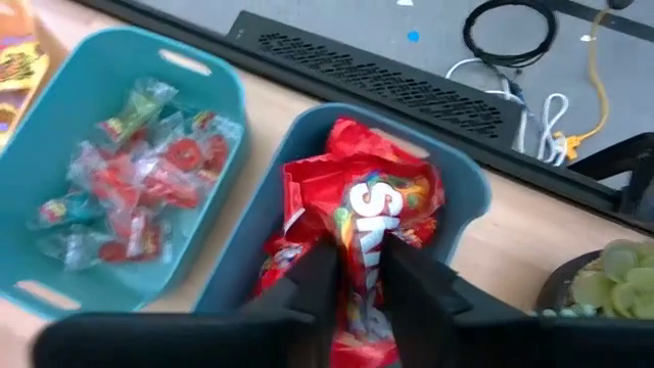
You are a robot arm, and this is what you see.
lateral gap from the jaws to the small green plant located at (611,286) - 0.169 m right
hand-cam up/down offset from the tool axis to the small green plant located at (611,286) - 0.076 m down
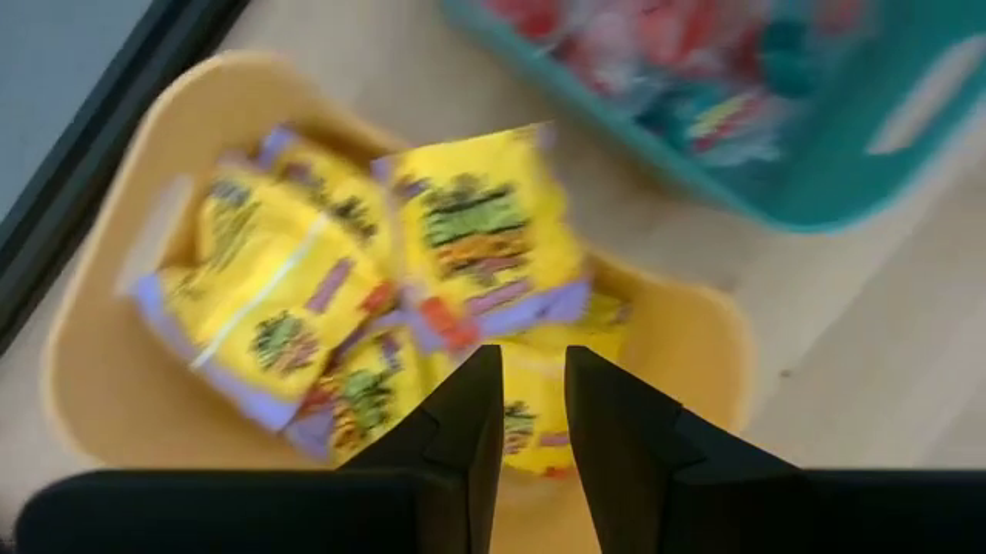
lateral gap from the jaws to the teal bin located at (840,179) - 0.107 m right
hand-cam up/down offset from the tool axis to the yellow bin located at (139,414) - 0.048 m down
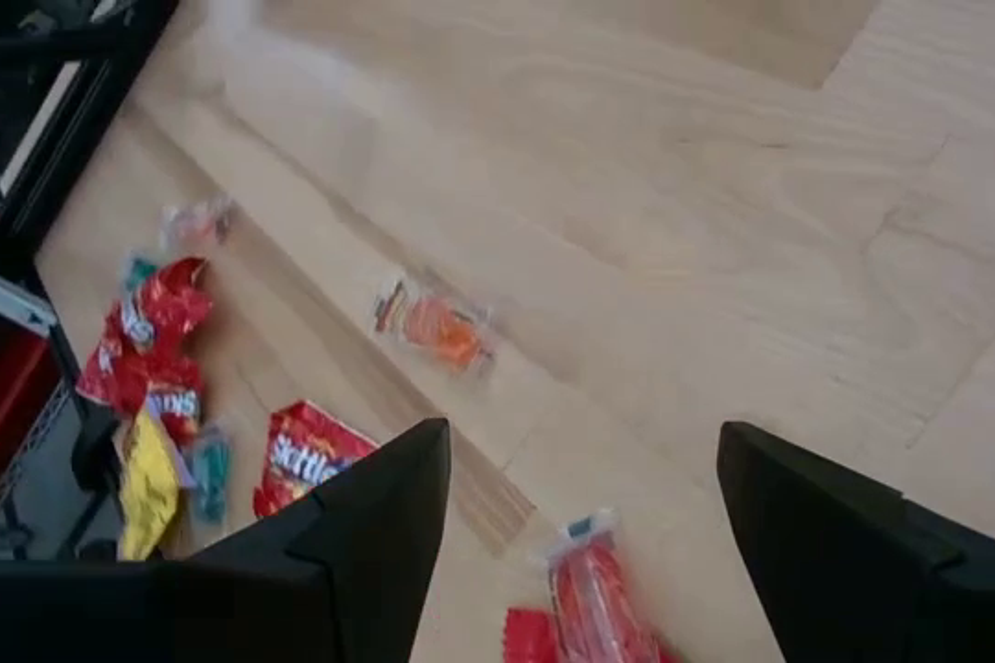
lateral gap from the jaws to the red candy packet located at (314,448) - 0.114 m left
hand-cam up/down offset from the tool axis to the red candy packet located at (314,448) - 0.096 m down
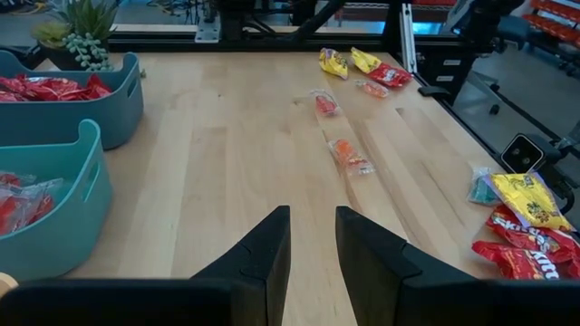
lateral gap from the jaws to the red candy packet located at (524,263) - 0.190 m right
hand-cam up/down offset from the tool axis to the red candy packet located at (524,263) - 0.110 m down
